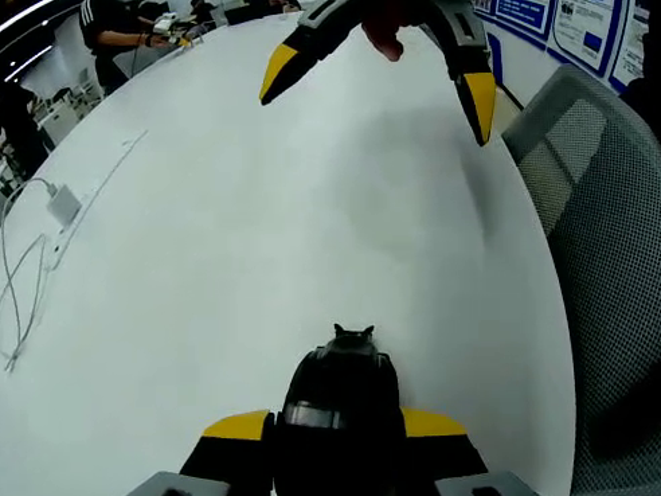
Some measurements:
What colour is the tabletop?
The tabletop is white.

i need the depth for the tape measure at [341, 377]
About 0.091 m.

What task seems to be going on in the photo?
A gripper seems to be picking up or holding a black object over a table.

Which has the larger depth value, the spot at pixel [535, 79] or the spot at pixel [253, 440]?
The spot at pixel [535, 79].

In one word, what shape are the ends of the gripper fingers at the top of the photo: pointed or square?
Pointed

